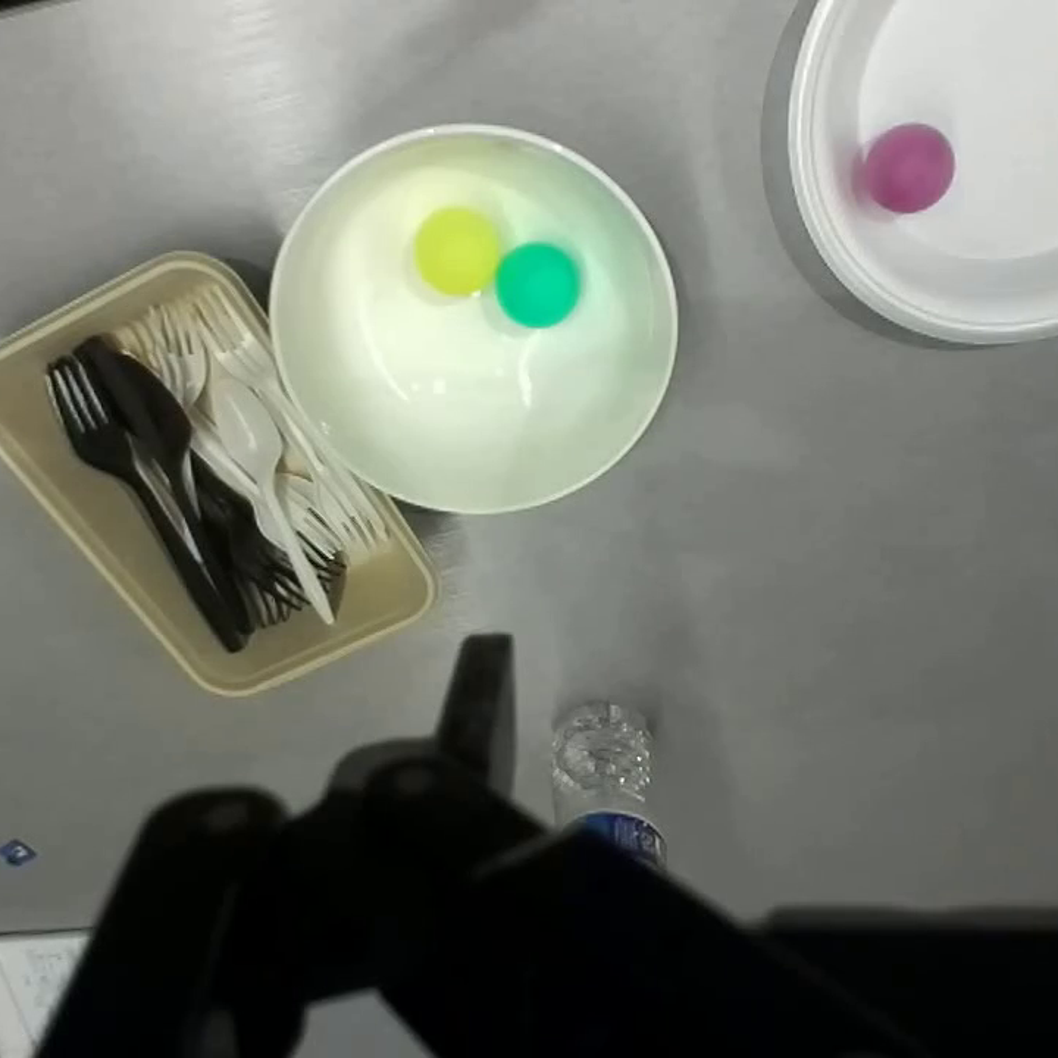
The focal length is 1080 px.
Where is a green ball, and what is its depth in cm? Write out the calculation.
Pixel: (537, 281)
Edge pixels: (537, 243), (537, 328)
Span in the image = 328 - 243 = 85 px
Physical span ≈ 3.8 cm
Distance from the camera = focal length × physical span / span in the image = 1080 × 3.8 / 85 = 48.3 cm
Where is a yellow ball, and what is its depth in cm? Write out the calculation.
Pixel: (459, 244)
Edge pixels: (457, 207), (457, 296)
Span in the image = 296 - 207 = 89 px
Physical span ≈ 3.9 cm
Distance from the camera = focal length × physical span / span in the image = 1080 × 3.9 / 89 = 47.3 cm
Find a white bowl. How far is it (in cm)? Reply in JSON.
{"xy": [472, 409], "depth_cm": 54.3}
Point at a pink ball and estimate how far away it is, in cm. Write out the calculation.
Pixel: (910, 156)
Edge pixels: (863, 168), (954, 168)
Span in the image = 954 - 863 = 91 px
Physical span ≈ 4.0 cm
Distance from the camera = focal length × physical span / span in the image = 1080 × 4.0 / 91 = 47.5 cm
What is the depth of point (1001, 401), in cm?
58.2
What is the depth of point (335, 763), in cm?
68.8
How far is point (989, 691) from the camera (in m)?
0.69
